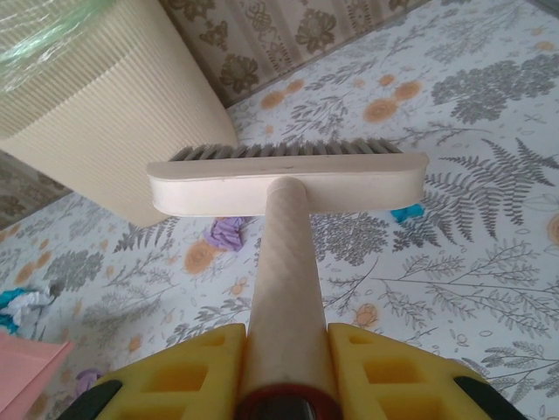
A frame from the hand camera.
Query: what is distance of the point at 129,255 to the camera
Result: It's 47.2 cm away.
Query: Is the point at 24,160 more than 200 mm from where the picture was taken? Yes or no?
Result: Yes.
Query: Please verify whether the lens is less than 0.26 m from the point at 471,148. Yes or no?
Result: No.
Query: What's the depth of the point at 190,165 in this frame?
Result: 18.6 cm from the camera.
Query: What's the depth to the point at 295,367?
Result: Maybe 7.2 cm.
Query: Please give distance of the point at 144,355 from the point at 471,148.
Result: Close to 40.3 cm.
